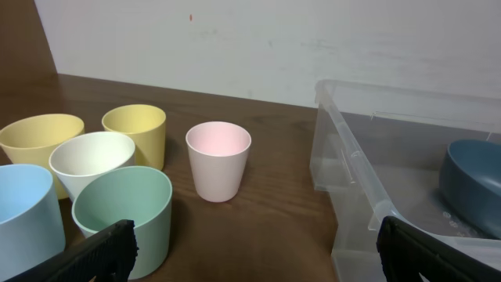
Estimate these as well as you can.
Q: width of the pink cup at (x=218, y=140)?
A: Looks like 6.7 centimeters.
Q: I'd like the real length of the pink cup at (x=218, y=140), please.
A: Approximately 10.1 centimeters.
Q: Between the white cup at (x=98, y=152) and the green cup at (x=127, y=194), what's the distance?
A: That's roughly 7.7 centimeters.
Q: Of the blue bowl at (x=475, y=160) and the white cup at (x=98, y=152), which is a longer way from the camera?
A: Farther: the blue bowl
